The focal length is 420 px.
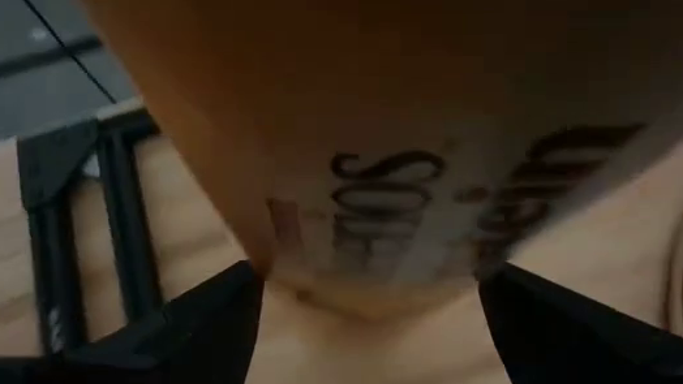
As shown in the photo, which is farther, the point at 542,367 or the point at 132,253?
the point at 132,253

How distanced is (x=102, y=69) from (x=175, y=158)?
52.85 inches

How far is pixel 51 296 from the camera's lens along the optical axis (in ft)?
0.91

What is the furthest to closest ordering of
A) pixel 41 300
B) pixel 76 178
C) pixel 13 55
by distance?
pixel 13 55 > pixel 76 178 > pixel 41 300

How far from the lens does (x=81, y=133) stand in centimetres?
32.8

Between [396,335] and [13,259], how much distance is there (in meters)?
0.28

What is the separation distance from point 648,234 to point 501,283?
0.28 m

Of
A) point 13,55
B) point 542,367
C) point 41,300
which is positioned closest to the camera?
point 542,367

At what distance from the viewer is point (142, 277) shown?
0.939 feet

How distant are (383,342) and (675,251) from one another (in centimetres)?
21.9

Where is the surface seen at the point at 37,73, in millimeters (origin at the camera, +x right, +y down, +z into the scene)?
(-1038, -404, 1436)

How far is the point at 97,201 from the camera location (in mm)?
316

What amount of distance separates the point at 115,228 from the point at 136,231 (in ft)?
0.05

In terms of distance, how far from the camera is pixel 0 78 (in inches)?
56.34

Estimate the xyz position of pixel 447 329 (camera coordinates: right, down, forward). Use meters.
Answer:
(0.072, 0.093, 0.281)

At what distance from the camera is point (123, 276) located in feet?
0.94

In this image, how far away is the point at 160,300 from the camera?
290 mm

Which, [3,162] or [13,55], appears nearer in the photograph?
[3,162]

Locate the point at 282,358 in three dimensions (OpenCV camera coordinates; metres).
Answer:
(-0.039, 0.111, 0.276)

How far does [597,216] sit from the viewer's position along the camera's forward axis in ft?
1.02

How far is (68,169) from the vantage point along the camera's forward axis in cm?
31.5

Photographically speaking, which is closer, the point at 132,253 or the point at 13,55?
the point at 132,253
